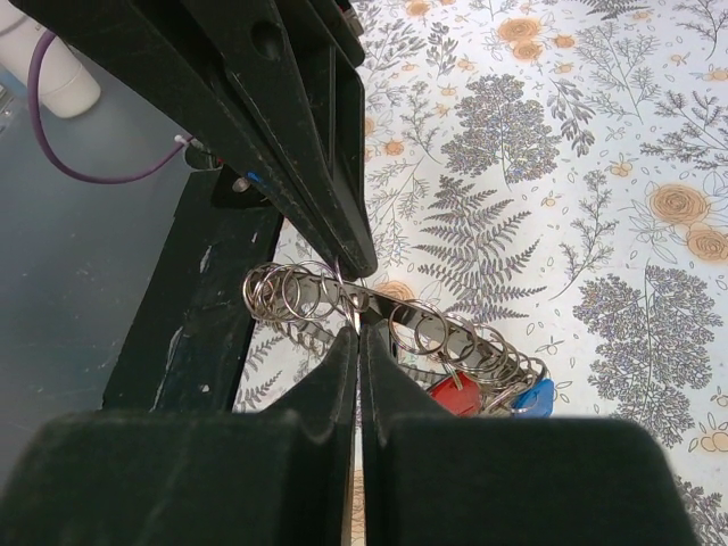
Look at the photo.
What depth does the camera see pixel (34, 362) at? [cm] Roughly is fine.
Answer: 42 centimetres, roughly.
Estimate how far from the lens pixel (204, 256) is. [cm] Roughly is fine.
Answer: About 43 centimetres.
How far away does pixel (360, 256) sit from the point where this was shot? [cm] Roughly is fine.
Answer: The depth is 15 centimetres.
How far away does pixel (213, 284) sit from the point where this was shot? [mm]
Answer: Around 413 millimetres.
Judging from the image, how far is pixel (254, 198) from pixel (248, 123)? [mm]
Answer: ~337 millimetres
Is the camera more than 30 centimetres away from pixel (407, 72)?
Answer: yes
